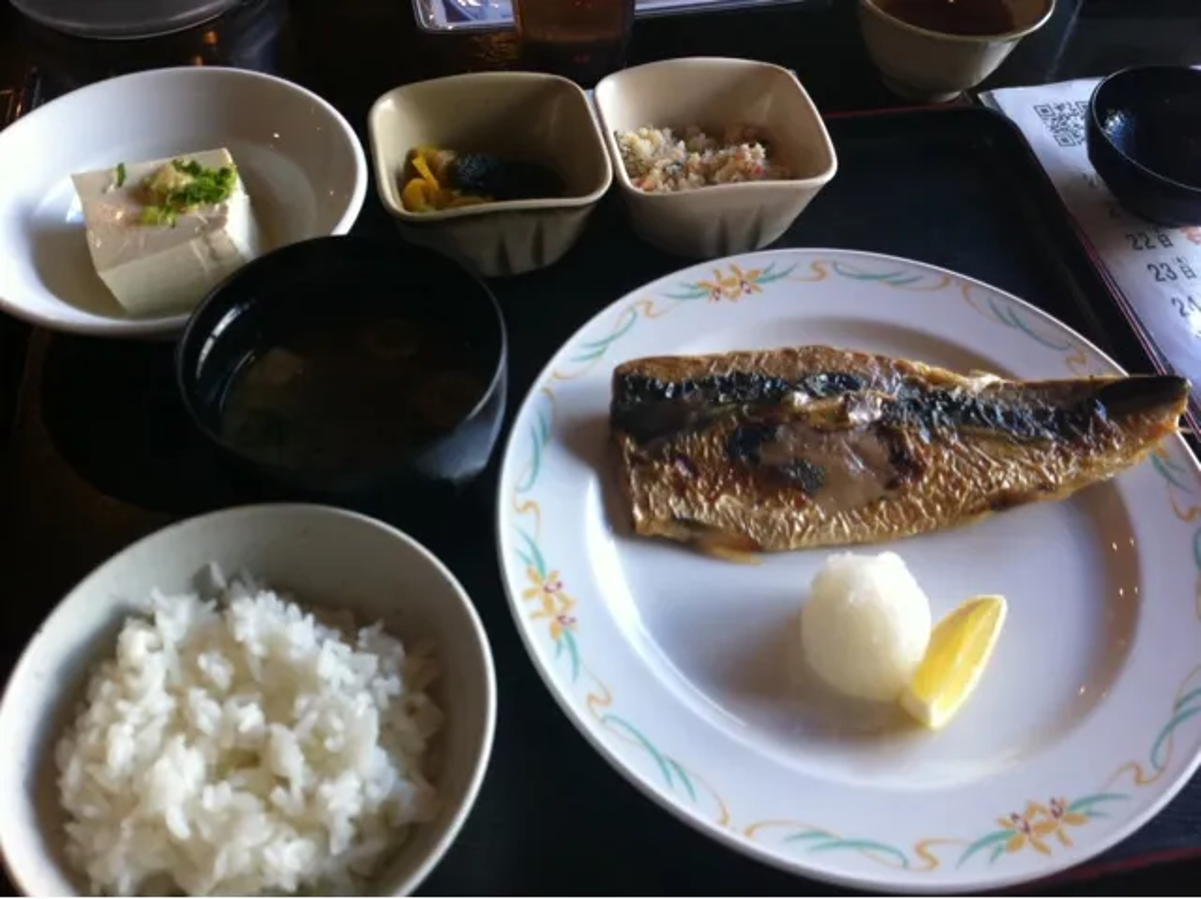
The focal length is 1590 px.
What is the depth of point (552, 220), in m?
0.591
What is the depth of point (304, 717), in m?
0.471
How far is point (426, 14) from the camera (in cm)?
72.0
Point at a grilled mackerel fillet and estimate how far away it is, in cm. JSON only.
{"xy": [864, 443], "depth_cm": 56.3}
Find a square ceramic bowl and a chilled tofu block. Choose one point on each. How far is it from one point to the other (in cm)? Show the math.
Square ceramic bowl: at (498, 132), depth ≈ 64.4 cm
Chilled tofu block: at (167, 228), depth ≈ 56.5 cm
Offset across the image ≈ 12.3 cm
Depth offset = 64.4 - 56.5 = 7.9 cm
Straight-line distance = √(offset across the image² + depth offset²) = √(12.3² + 7.9²) = 14.6 cm
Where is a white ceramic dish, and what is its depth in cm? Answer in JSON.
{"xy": [715, 113], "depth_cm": 66.3}
